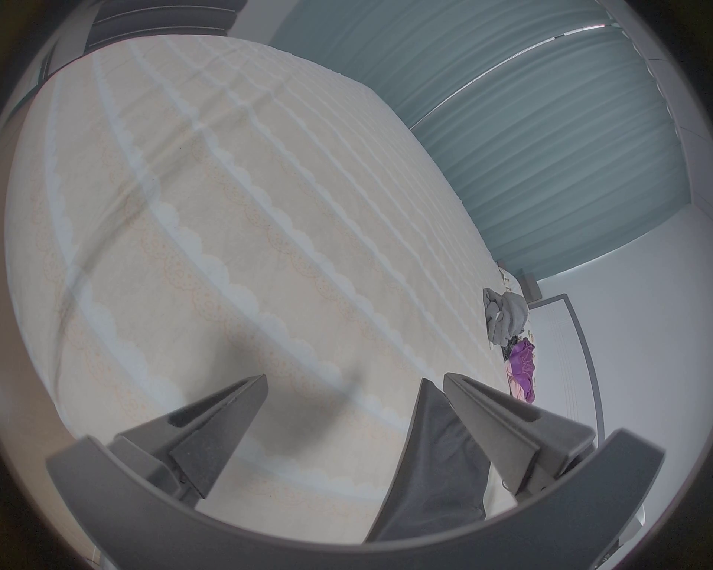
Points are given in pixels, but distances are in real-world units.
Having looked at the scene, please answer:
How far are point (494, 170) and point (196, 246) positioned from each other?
5.405 feet

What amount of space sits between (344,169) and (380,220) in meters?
0.094

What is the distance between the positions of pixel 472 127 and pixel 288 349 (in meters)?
1.614

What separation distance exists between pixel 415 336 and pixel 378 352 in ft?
0.237

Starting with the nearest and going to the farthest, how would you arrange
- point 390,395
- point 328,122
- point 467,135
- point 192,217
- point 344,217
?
point 192,217
point 390,395
point 344,217
point 328,122
point 467,135

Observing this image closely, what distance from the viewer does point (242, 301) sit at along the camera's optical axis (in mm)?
121

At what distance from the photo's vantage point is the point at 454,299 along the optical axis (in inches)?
14.41

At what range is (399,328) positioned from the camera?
22.0cm

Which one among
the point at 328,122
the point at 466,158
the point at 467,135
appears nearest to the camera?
the point at 328,122

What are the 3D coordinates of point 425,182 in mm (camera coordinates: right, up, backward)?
(225, 331, -556)

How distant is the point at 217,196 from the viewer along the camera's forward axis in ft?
0.419

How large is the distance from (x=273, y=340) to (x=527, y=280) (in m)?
1.975

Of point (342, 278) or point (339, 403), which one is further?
point (342, 278)

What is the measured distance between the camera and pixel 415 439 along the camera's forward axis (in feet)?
0.542

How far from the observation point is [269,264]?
0.143 metres

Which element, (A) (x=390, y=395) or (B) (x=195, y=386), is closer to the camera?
(B) (x=195, y=386)

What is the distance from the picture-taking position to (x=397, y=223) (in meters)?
0.305

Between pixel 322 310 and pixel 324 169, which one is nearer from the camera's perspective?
pixel 322 310

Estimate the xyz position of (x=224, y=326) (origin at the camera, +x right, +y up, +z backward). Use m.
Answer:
(-0.084, -0.026, -0.108)

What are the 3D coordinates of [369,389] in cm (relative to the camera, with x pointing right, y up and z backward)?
(1.2, -9.6, -16.3)

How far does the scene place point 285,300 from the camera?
14.2 centimetres

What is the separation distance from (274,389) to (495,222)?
174.4 centimetres

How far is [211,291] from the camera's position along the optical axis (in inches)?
4.28
